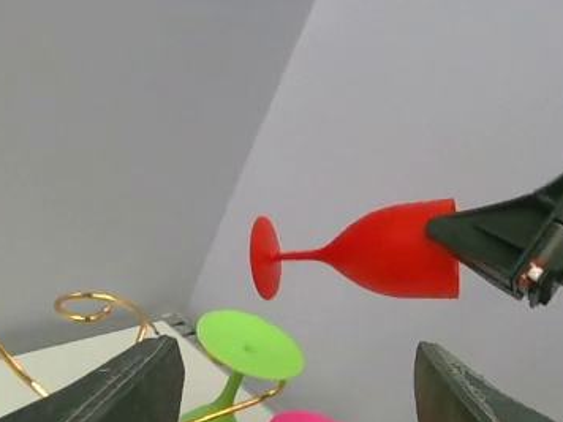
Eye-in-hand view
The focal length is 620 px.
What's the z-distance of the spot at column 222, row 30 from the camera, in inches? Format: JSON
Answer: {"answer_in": 33.0}
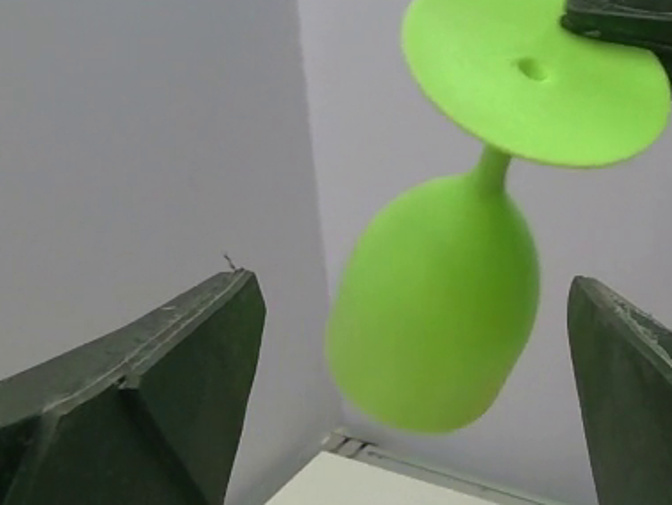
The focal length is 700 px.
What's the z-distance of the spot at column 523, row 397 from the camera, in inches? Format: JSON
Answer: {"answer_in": 32.9}
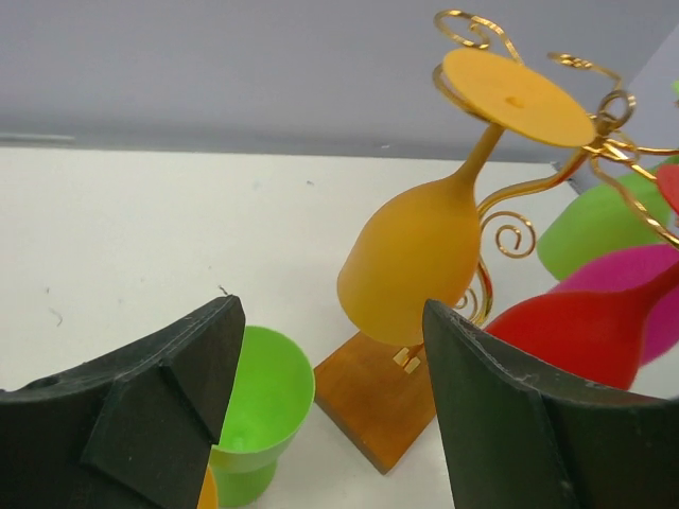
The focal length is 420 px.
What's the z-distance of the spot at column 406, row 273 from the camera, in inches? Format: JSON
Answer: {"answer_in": 9.4}
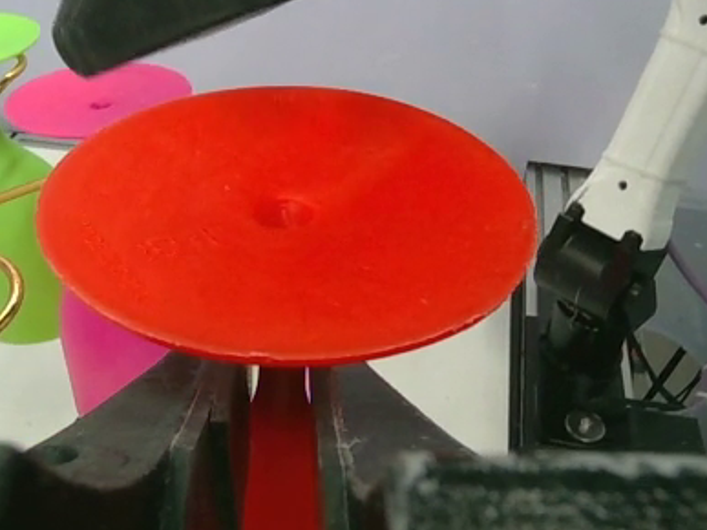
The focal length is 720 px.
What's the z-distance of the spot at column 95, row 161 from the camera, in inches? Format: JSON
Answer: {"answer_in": 4.4}
